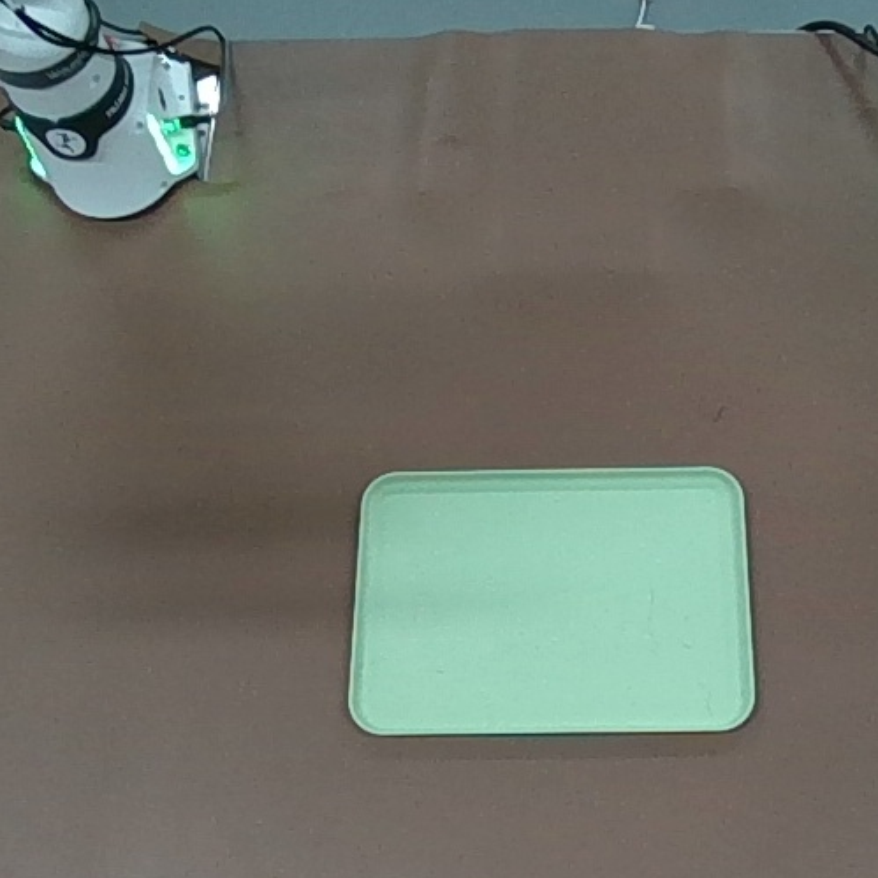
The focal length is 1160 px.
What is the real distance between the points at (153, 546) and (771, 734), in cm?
63.7
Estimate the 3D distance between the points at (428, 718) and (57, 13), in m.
0.74
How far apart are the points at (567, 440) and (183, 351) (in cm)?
42.8
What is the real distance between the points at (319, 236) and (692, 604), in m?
0.59
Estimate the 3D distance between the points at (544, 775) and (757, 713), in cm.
20.7
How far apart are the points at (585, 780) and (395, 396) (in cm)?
45.2
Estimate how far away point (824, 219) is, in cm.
129.2
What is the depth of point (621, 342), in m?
1.24
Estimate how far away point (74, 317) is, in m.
1.26
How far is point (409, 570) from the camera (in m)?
1.15
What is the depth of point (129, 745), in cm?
109.4
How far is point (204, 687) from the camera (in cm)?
111.5
